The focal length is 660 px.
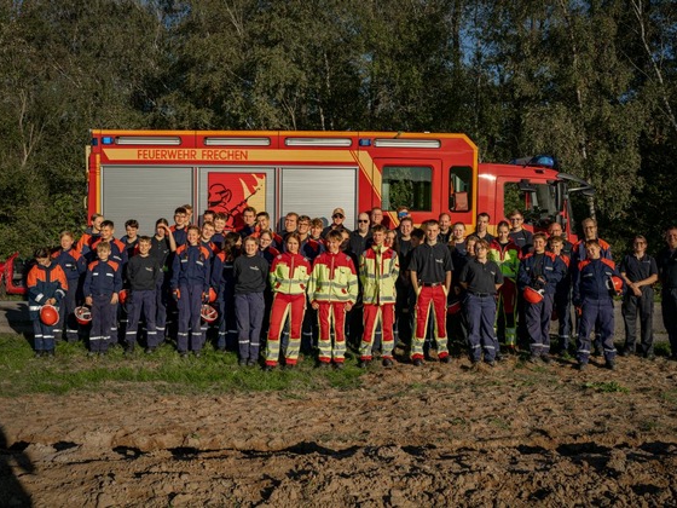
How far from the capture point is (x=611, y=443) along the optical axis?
566 centimetres

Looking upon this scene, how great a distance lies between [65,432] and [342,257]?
380 centimetres

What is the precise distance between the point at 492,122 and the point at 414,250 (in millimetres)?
15174

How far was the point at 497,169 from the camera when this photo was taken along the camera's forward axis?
444 inches

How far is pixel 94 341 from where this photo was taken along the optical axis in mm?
8848

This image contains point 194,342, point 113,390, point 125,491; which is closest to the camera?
point 125,491

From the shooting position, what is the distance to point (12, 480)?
459cm

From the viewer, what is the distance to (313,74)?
22415 millimetres

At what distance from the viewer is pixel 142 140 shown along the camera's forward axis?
11138 mm

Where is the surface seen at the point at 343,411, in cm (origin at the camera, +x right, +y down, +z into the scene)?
(5, 156, 649)

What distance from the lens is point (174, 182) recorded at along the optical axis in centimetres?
1113

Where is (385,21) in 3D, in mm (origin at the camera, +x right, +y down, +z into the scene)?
(1729, -8635, 24389)

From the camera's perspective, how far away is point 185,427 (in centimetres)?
595

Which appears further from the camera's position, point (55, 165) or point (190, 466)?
point (55, 165)

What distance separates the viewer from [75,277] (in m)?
9.59

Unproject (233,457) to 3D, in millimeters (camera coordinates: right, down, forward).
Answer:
(-810, 1579, 5121)

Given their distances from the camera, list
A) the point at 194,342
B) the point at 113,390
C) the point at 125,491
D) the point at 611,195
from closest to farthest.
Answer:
the point at 125,491 → the point at 113,390 → the point at 194,342 → the point at 611,195

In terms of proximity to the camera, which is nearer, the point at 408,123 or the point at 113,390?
the point at 113,390

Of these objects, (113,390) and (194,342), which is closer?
(113,390)

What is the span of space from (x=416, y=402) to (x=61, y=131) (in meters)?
28.7

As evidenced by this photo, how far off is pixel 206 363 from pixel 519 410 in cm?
400

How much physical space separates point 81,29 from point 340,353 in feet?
105

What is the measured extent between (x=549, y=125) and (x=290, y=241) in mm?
14197
